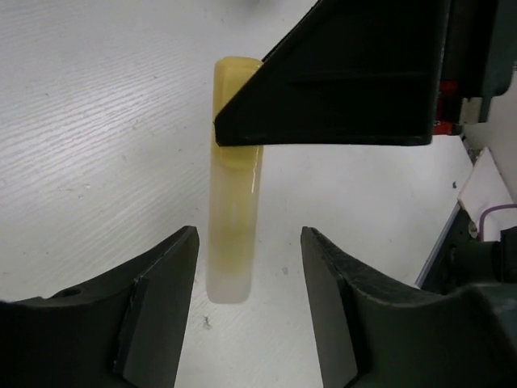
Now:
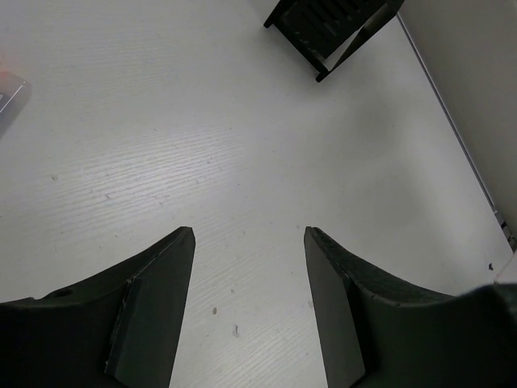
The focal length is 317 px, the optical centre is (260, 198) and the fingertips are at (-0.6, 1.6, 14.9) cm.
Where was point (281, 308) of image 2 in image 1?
[254, 283]
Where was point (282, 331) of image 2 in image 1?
[258, 307]
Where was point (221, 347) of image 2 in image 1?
[193, 344]
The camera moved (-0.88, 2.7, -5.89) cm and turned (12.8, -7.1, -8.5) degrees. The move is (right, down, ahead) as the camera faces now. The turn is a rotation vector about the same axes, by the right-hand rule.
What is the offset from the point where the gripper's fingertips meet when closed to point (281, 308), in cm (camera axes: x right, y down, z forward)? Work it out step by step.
Same point in image 1: (254, 283)
Lens distortion: small
Without the rotation = (254, 283) rotated by (-12.8, 7.1, 8.5) degrees = (275, 366)
Parallax in y = 366 - 308 = 58 px
Pixels from centre = 366 - 198 = 168 px
Depth = (focal length * move down - pixels from centre * move ahead) / parallax = (317 * 2.7 - 168 * (-5.89)) / 58 = (855.9 - (-989.52)) / 58 = 1845.42 / 58 = 31.8 cm
Right of the camera = (x - centre x) * depth / focal length = (281 - 260) * 31.8 / 317 = 2.1 cm
Down from the camera = (y - centre y) * depth / focal length = (308 - 198) * 31.8 / 317 = 11.0 cm
From the fingertips = (right, down, depth) - fingertips = (2.1, 11.0, 31.8) - (-0.6, 1.6, 14.9) = (2.7, 9.4, 16.9) cm
If I closed now, would that point be between the fingertips? no
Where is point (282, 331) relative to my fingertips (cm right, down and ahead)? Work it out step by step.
Same point in image 1: (258, 307)
Lens distortion: small
Without the rotation = (258, 307) rotated by (-12.8, 7.1, 8.5) degrees = (276, 396)
Parallax in y = 396 - 331 = 65 px
Pixels from centre = 396 - 198 = 198 px
Depth = (focal length * move down - pixels from centre * move ahead) / parallax = (317 * 2.7 - 198 * (-5.89)) / 65 = (855.9 - (-1166.22)) / 65 = 2022.12 / 65 = 31.1 cm
Right of the camera = (x - centre x) * depth / focal length = (282 - 260) * 31.1 / 317 = 2.2 cm
Down from the camera = (y - centre y) * depth / focal length = (331 - 198) * 31.1 / 317 = 13.0 cm
From the fingertips = (right, down, depth) - fingertips = (2.2, 13.0, 31.1) - (-0.6, 1.6, 14.9) = (2.8, 11.4, 16.2) cm
If I closed now, would that point be between the fingertips? no
